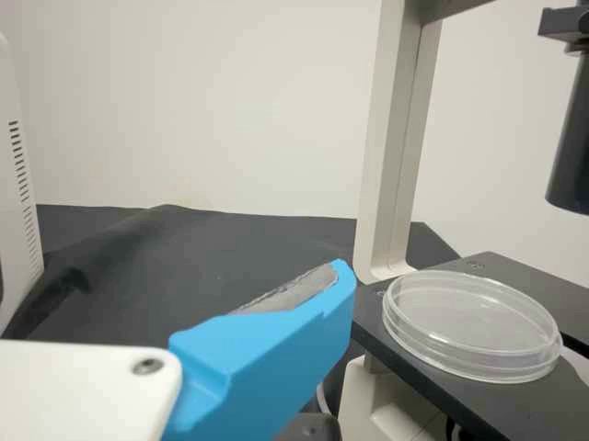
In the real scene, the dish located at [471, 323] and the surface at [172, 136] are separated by 89.6 cm, point to point.
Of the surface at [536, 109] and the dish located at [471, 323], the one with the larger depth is the surface at [536, 109].
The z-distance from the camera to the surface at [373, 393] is 26.7 cm.
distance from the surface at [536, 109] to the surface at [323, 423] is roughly 88.9 cm
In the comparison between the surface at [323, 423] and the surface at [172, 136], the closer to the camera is the surface at [323, 423].
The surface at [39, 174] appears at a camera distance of 104.0 cm.
